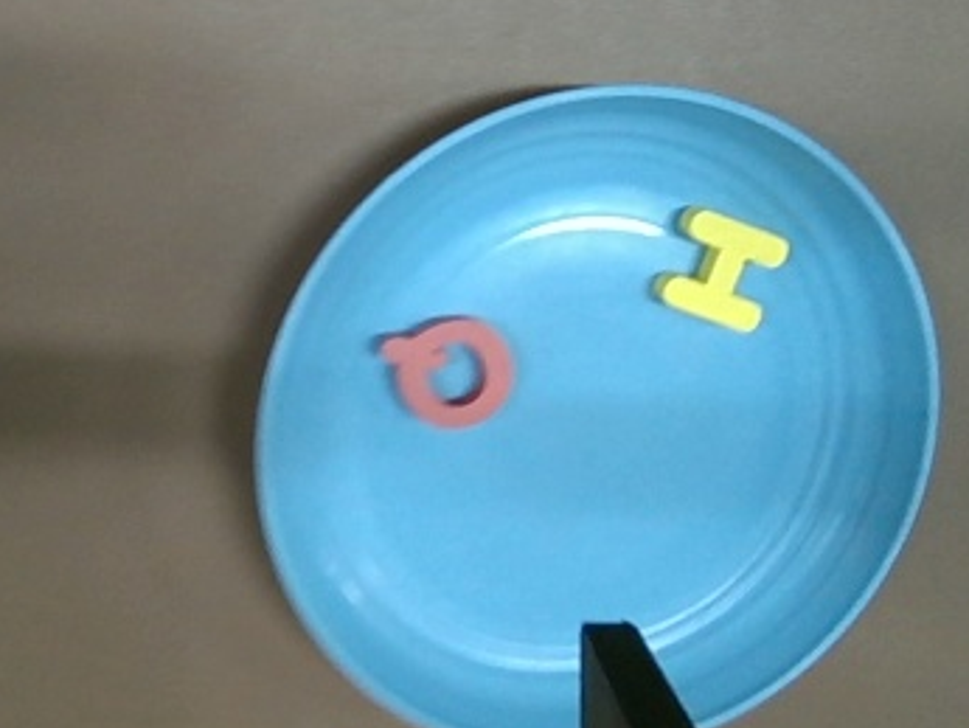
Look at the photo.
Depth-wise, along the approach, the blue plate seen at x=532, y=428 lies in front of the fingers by 0.154 m.
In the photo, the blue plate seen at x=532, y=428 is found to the right of the gripper.
